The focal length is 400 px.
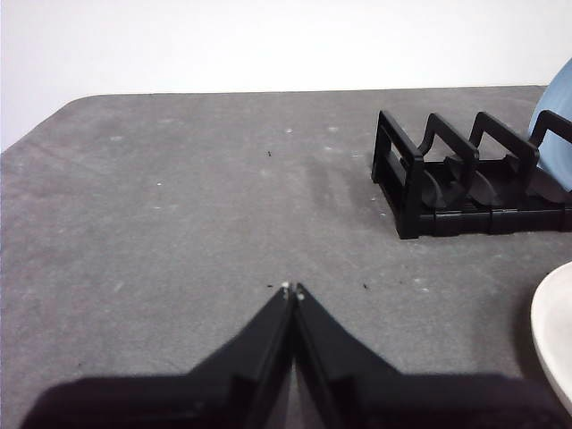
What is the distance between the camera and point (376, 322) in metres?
0.283

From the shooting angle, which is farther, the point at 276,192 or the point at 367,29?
the point at 367,29

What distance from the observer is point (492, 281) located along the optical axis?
0.318 meters

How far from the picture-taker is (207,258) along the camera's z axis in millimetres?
341

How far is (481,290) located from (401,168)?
0.443 feet

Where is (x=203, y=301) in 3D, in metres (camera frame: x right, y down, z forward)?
(-0.066, 0.063, 0.298)

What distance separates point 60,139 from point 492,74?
0.745m

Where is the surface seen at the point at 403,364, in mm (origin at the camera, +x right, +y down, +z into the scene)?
(69, 93, 254)

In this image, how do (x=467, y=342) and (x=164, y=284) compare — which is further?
(x=164, y=284)

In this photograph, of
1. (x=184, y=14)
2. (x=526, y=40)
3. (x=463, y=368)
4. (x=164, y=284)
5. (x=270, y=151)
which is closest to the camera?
(x=463, y=368)

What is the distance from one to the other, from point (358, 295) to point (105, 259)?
0.209 metres

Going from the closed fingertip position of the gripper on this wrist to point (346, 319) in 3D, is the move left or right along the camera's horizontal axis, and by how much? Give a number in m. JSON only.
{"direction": "right", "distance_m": 0.038}

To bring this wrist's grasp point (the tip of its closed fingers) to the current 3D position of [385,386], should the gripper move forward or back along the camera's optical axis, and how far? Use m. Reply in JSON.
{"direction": "back", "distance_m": 0.078}

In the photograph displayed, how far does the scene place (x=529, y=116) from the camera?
0.631m

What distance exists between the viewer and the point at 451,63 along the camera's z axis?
0.757m

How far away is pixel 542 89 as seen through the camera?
2.472 feet

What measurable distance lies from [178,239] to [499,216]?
0.286 metres

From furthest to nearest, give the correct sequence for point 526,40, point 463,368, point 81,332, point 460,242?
1. point 526,40
2. point 460,242
3. point 81,332
4. point 463,368

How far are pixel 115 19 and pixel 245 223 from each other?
51.9 cm

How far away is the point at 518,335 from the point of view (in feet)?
0.895

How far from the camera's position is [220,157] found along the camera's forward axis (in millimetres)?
510

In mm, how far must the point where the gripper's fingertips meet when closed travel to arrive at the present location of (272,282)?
185

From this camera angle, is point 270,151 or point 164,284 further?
point 270,151

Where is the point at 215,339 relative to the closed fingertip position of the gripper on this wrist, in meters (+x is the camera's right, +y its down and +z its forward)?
(-0.051, 0.055, 0.136)

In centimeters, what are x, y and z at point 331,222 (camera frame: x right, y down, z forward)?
(3.7, 0.7, 38.6)

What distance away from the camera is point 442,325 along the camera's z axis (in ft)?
0.920

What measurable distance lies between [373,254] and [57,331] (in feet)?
0.794
